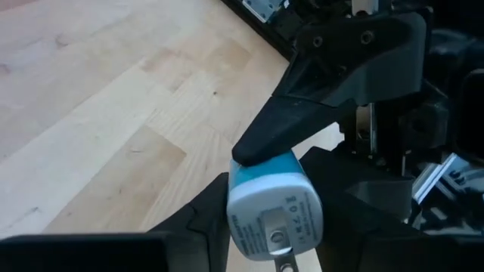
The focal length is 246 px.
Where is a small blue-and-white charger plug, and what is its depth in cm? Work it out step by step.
Pixel: (274, 204)
Endpoints: (266, 161), (282, 255)
Span in the image = sqrt((282 - 266)**2 + (255 - 161)**2) = 95 px
Physical span ~ 3.1 cm
Distance = focal length * physical span / span in the image = 246 * 3.1 / 95 = 8.0 cm
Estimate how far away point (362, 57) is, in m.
0.10
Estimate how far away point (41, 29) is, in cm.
20.6
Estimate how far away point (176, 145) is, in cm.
22.8
